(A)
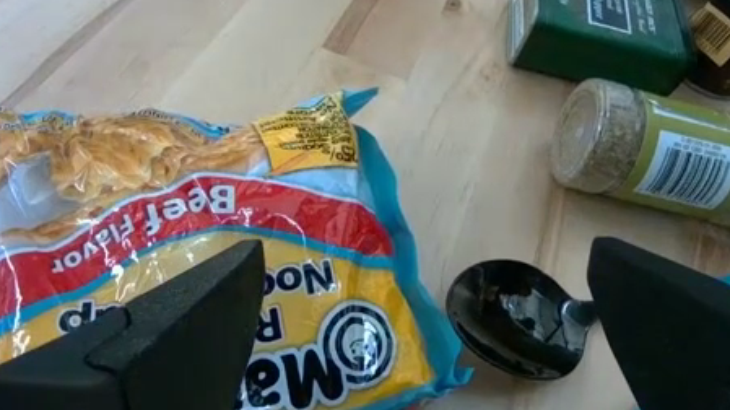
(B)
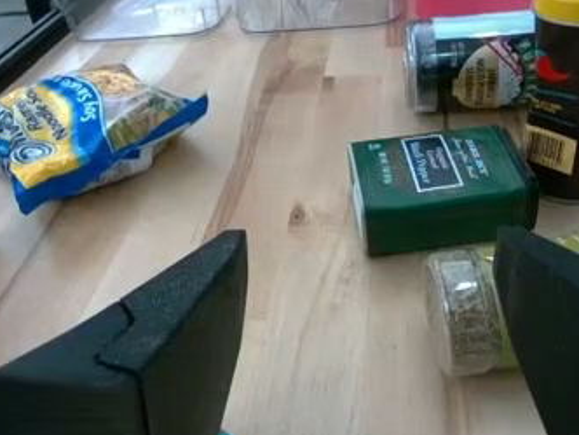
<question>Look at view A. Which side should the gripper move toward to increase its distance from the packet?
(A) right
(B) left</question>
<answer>(A) right</answer>
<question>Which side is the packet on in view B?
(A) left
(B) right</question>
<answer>(A) left</answer>
